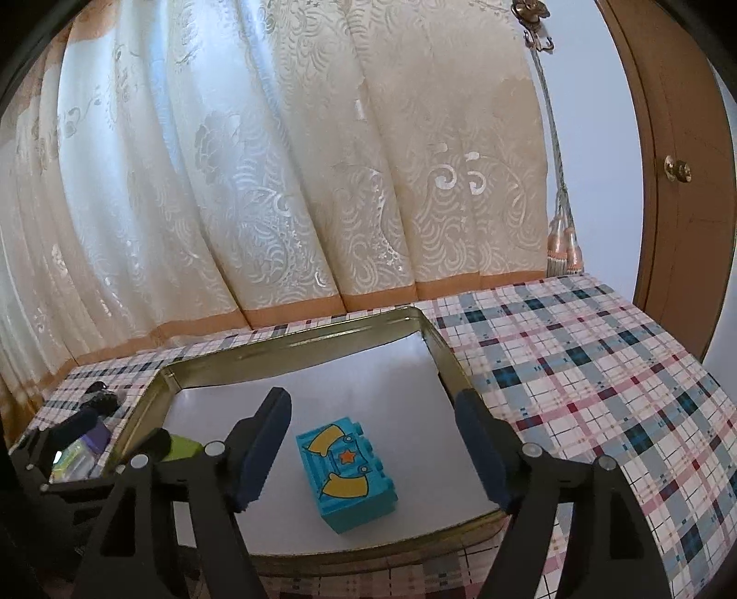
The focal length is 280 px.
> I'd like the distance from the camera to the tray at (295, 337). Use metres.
The tray at (295, 337) sits about 0.266m away.
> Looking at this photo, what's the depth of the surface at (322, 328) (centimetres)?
Roughly 26.7cm.
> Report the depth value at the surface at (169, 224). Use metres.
Depth: 0.291m.
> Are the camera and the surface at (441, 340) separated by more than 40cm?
nope
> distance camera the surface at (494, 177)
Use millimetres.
Roughly 283mm from the viewpoint.
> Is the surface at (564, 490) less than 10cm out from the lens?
yep
